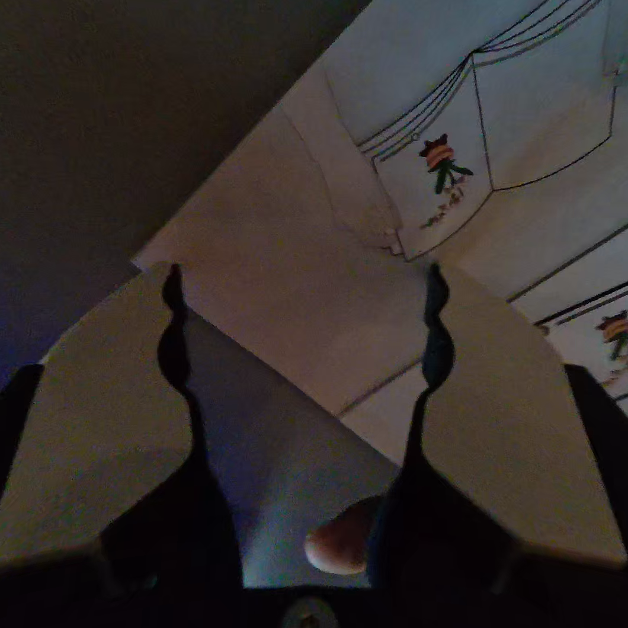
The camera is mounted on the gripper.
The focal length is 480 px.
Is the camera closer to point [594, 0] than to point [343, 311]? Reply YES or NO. YES
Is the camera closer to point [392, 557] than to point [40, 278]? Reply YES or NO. YES
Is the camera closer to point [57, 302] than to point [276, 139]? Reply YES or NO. NO
